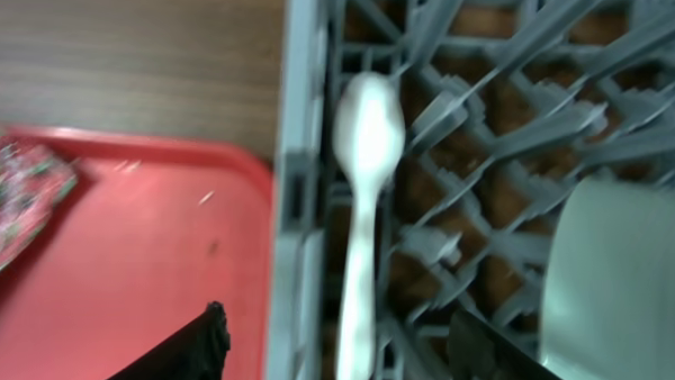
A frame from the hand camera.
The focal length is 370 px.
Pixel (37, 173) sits 8.6 inches from the camera.
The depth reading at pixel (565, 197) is 8.1 inches.
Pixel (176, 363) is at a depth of 2.6 inches.
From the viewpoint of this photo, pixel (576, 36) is 8.7 inches away.
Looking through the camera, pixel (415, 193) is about 8.4 inches away.
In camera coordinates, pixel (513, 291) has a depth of 8.4 inches.
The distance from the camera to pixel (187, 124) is 9.1 inches.
